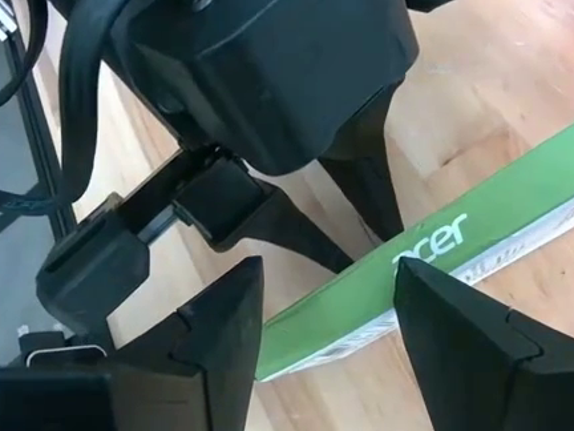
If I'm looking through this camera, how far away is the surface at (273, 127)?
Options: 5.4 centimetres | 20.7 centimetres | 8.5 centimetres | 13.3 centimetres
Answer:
8.5 centimetres
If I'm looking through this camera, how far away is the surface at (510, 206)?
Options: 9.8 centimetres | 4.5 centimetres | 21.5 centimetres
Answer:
9.8 centimetres
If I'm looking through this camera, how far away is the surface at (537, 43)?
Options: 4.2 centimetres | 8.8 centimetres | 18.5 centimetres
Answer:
18.5 centimetres
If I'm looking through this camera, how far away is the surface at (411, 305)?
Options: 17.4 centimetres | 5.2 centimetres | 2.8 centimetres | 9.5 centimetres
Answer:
9.5 centimetres
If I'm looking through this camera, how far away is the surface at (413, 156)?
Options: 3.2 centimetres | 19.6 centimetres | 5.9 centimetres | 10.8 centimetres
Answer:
19.6 centimetres
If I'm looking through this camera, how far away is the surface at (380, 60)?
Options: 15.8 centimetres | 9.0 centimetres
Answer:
9.0 centimetres
